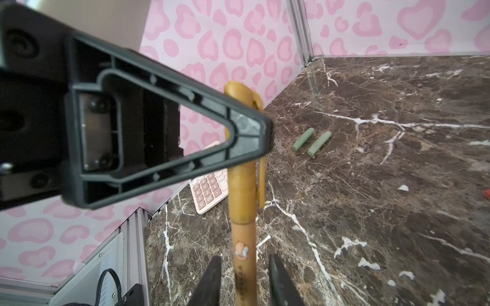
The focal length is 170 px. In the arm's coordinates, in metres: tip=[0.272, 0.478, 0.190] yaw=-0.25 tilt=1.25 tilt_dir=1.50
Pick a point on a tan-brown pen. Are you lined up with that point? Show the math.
Tan-brown pen: pixel (242, 186)
Going straight down, the gripper lands at: (251, 252)
Gap right in the picture ≈ 0.015 m (measured in the arm's xy plane; from this camera angle, the point appears left of the landing spot)
Gap up in the picture ≈ 0.013 m
Picture right, in the arm's axes = (cos(yaw), sin(yaw)) = (cos(-0.25), sin(-0.25)) = (0.969, -0.247)
Picture up, in the arm's axes = (-sin(yaw), cos(yaw)) = (0.247, 0.969)
Move = gap right · picture right + gap up · picture up = 0.015 · (0.969, -0.247) + 0.013 · (0.247, 0.969) = (0.018, 0.009) m
Goal = tip + move = (0.272, 0.478) + (0.018, 0.009) = (0.290, 0.487) m
Distance to move = √(0.018² + 0.009²) = 0.02012 m
Lined up (within 0.02 m)? 0.02012 ≥ 0.02, so no
